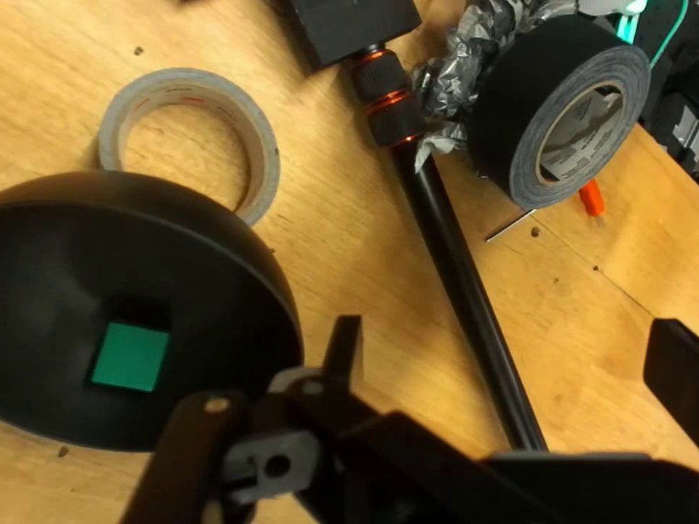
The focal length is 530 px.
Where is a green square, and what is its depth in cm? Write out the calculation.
Position in the image: (131, 356)
Edges: (122, 388), (136, 326)
Span in the image = √((136 − 122)² + (388 − 326)²) = 64 px
Actual span ≈ 3.4 cm
Depth = focal length × actual span / span in the image = 530 × 3.4 / 64 = 28.2 cm
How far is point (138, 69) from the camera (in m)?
0.320
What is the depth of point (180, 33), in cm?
32.8
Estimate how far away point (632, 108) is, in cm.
38.7
